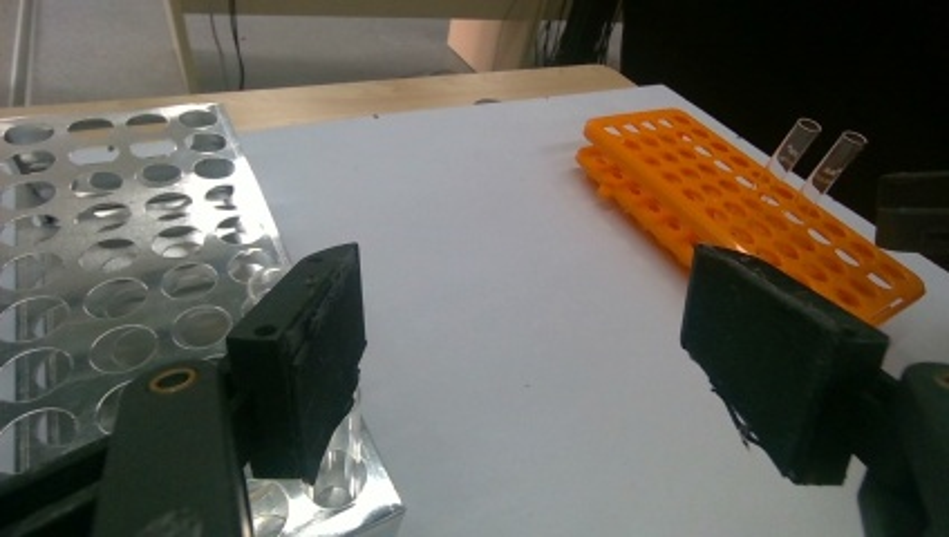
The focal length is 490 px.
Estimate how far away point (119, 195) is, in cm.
20.9
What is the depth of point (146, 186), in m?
0.21
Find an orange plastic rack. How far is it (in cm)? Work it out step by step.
Pixel: (699, 195)
Endpoints: (589, 121), (877, 323)
Span in pixels = sqrt((877 - 589)^2 + (323 - 121)^2) = 352 px
True span ≈ 24.0 cm
Distance = focal length * true span / span in pixels = 490 * 24.0 / 352 = 33.4 cm
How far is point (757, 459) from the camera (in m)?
0.27
